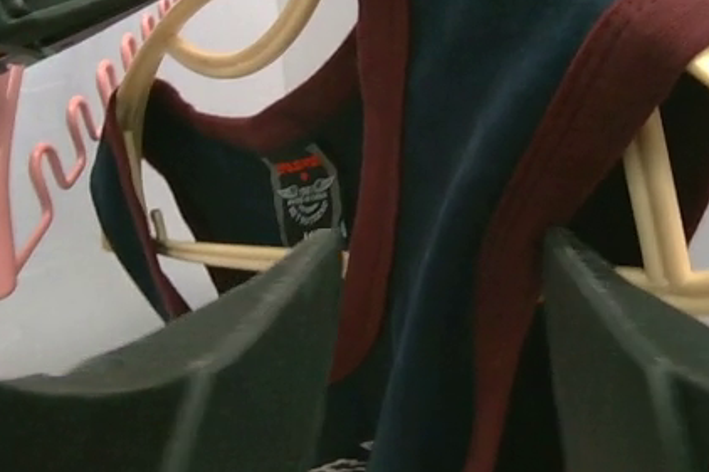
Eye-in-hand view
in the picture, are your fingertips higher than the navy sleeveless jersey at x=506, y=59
No.
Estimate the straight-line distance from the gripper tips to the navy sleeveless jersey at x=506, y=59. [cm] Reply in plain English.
Right now, the navy sleeveless jersey at x=506, y=59 is 4.4 centimetres from the gripper tips.
